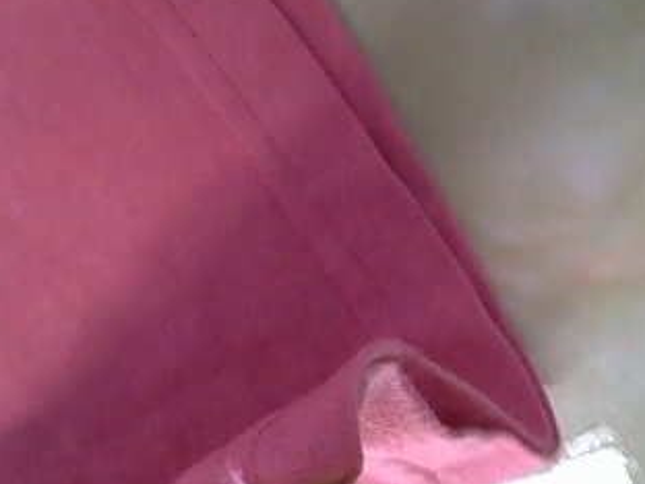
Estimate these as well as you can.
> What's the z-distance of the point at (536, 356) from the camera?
14.7 cm
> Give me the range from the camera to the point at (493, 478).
15.4 cm
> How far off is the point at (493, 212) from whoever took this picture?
14.2 cm
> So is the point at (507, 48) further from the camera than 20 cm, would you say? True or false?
false
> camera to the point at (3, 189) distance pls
15.9 cm
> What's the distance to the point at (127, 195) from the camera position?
15.4 cm
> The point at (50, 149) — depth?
15.4 cm
